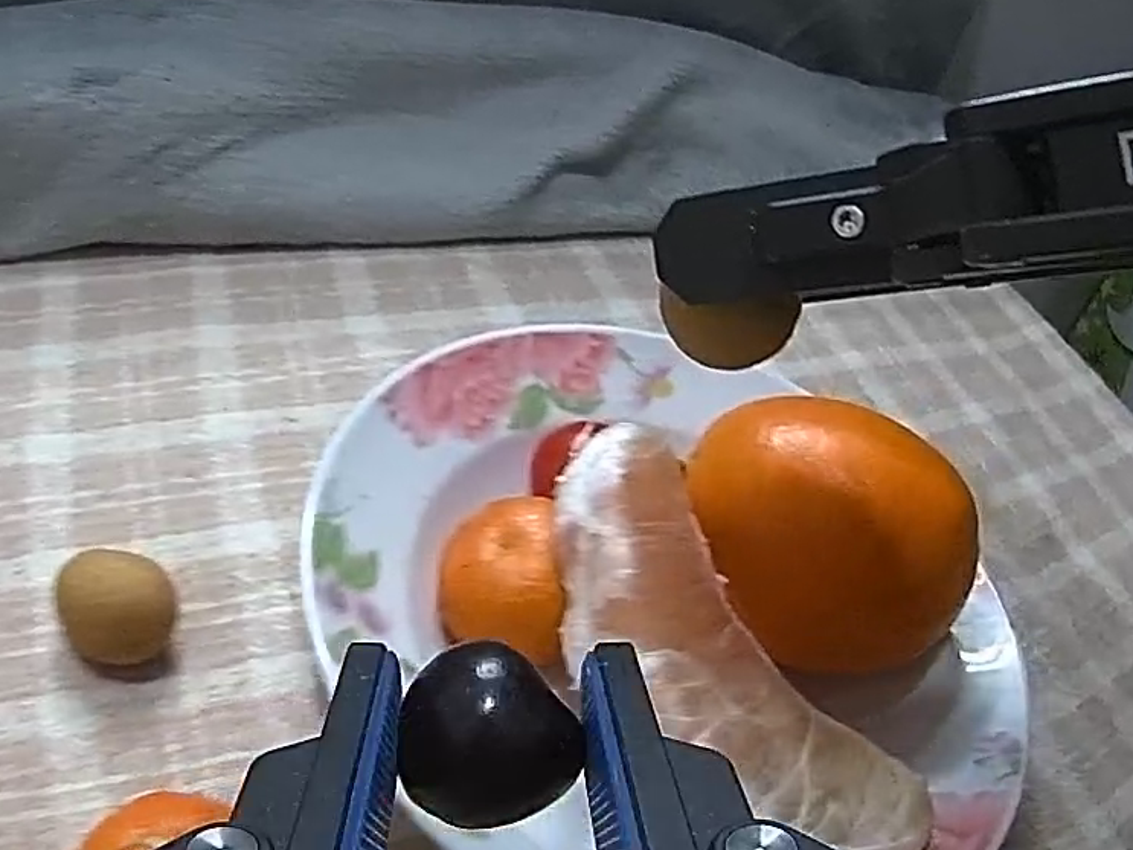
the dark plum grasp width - 0.023 metres
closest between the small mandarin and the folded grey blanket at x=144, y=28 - the small mandarin
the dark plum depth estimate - 0.110 metres
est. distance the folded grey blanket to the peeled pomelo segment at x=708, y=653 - 0.249 metres
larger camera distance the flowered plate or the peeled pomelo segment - the flowered plate
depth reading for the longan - 0.178 metres
